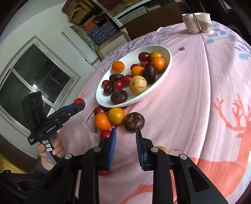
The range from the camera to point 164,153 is 6.9 cm.
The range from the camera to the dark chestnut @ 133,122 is 17.1 cm.
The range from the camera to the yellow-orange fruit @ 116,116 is 19.7 cm.
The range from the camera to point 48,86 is 107.5 cm.
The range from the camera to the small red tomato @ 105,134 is 19.2 cm.
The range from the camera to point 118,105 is 19.9 cm.
